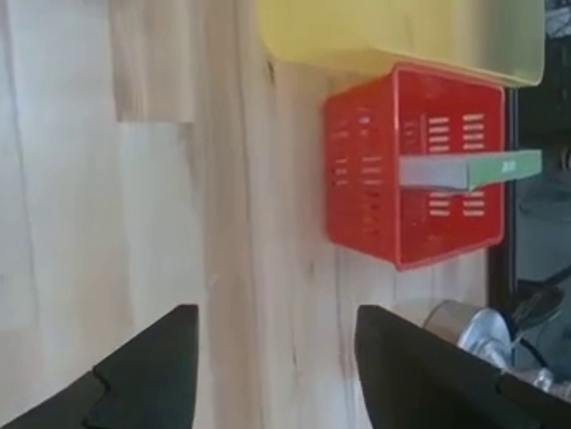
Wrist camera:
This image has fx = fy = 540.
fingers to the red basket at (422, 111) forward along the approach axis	12.4 inches.
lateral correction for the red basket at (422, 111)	Right.
